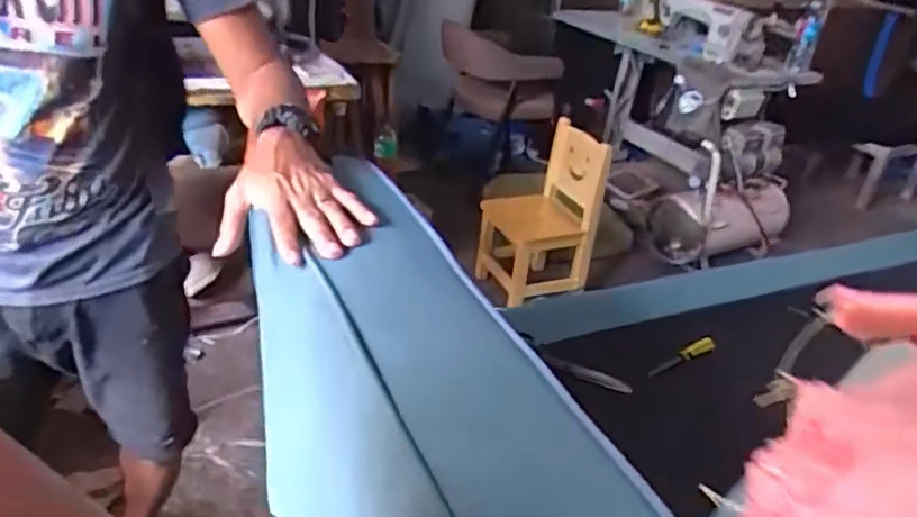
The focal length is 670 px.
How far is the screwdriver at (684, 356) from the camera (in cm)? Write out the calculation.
Edge pixels: (647, 374), (714, 340)
Real size across the line of sight ≈ 10.7 cm
Size in the image = sqrt((714 - 647)^2 + (374 - 340)^2) = 75 px
Depth = focal length * real size / size in the image = 670 * 10.7 / 75 = 95.6 cm
